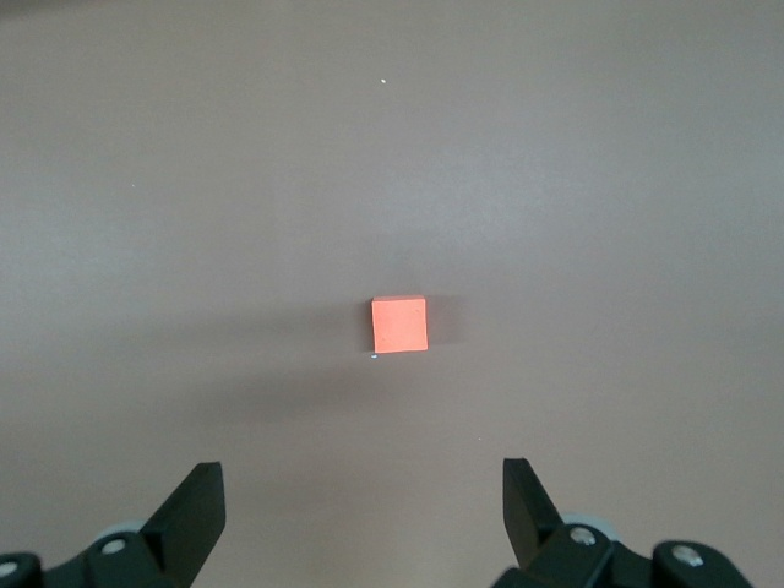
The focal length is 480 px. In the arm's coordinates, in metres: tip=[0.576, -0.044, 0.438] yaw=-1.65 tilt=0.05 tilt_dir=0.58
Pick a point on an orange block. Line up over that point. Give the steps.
Orange block: pixel (401, 324)
Spot straight below the gripper: (392, 321)
Error right in the image ≈ 0.010 m
Error up in the image ≈ -0.002 m
Image right, in the arm's axes = (cos(yaw), sin(yaw)) = (cos(-1.65), sin(-1.65)) = (-0.079, -0.997)
Image up, in the arm's axes = (-sin(yaw), cos(yaw)) = (0.997, -0.079)
Move = error right × image right + error up × image up = 0.010 × (-0.079, -0.997) + (-0.002) × (0.997, -0.079) = (-0.003, -0.010) m
Goal = tip + move = (0.576, -0.044) + (-0.003, -0.010) = (0.573, -0.054) m
Distance to move = √((-0.003)² + (-0.010)²) = 0.010 m
Lined up already (within 0.02 m)? 0.010 < 0.02, so yes
